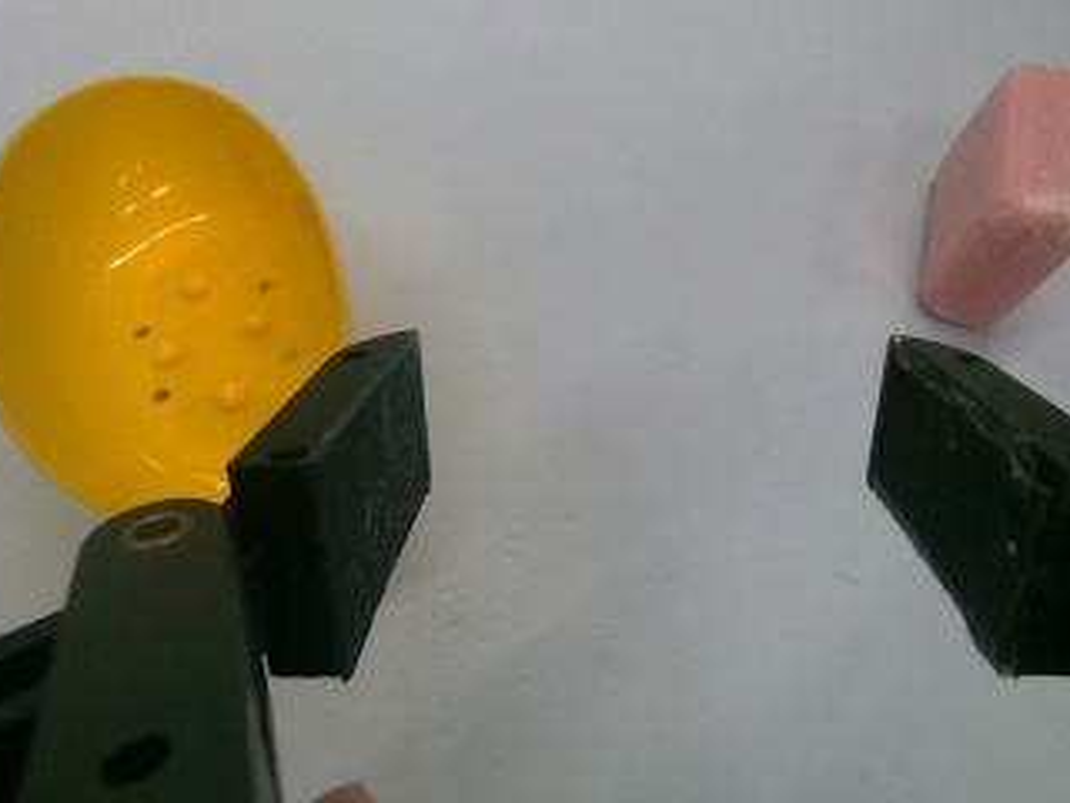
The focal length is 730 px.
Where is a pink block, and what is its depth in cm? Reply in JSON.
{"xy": [1008, 192], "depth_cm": 20.5}
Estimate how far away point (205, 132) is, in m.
0.188
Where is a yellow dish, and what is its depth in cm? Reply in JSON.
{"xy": [148, 286], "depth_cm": 18.9}
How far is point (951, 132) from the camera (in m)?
0.292
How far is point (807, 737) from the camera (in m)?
0.178
